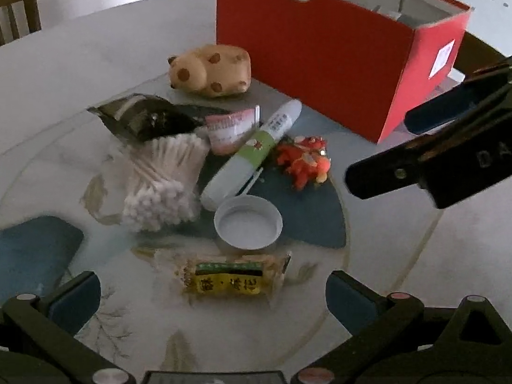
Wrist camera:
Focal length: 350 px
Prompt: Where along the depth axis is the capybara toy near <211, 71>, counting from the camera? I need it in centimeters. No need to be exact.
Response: 30 cm.

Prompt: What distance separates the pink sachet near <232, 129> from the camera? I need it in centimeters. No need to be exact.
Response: 25 cm.

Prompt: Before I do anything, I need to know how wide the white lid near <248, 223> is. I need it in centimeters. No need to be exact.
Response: 4 cm.

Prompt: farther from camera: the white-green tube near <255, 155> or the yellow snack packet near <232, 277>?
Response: The white-green tube.

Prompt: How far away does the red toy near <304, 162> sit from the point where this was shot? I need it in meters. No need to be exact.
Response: 0.24 m.

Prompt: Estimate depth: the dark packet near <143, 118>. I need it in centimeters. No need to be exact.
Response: 25 cm.

